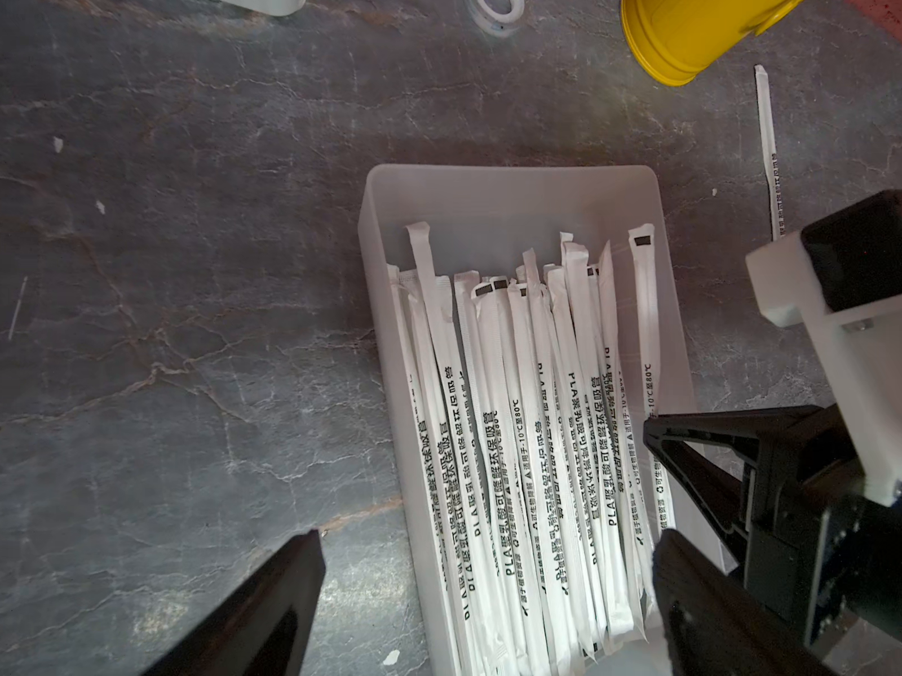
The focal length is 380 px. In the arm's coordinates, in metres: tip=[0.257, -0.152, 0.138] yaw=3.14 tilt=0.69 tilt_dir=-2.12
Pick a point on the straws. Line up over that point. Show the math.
Straws: pixel (509, 409)
Going straight down, the gripper lands at: (393, 455)
Offset right in the picture ≈ 0.069 m
Offset up in the picture ≈ 0.022 m
Picture right, in the arm's axes = (cos(yaw), sin(yaw)) = (cos(3.14), sin(3.14)) = (-1.000, 0.002)
Picture up, in the arm's axes = (-sin(yaw), cos(yaw)) = (-0.002, -1.000)
Move = offset right · picture right + offset up · picture up = 0.069 · (-1.000, 0.002) + 0.022 · (-0.002, -1.000) = (-0.069, -0.022) m
Target = tip + move = (0.257, -0.152) + (-0.069, -0.022) = (0.188, -0.174) m
Length of the move = √((-0.069)² + (-0.022)²) = 0.072 m
Already lined up (within 0.02 m)? 0.072 ≥ 0.02, so no
